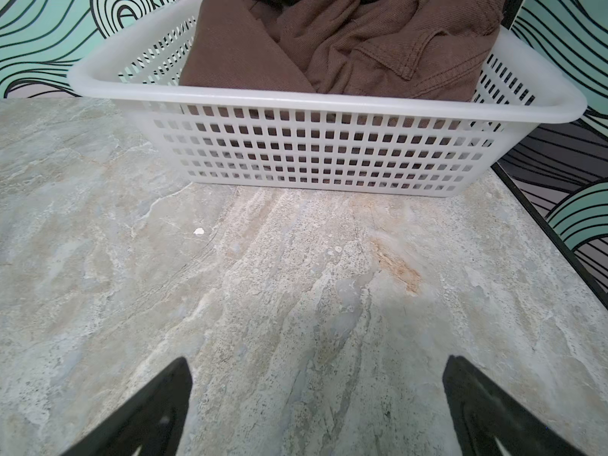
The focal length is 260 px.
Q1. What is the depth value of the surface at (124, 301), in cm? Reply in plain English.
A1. The surface at (124, 301) has a depth from the camera of 19.2 cm.

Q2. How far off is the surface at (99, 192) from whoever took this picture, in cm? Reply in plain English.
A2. Seen from the camera, the surface at (99, 192) lies at a depth of 26.1 cm.

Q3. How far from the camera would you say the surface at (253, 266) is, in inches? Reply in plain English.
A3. The surface at (253, 266) lies at roughly 8.2 in from the camera.

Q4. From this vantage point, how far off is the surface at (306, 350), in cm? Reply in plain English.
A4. The z-distance from the camera to the surface at (306, 350) is 16.9 cm.

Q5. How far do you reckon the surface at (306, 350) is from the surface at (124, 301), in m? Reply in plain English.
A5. The distance from the surface at (306, 350) to the surface at (124, 301) is 0.136 m.

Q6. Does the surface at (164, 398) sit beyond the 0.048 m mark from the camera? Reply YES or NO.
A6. YES

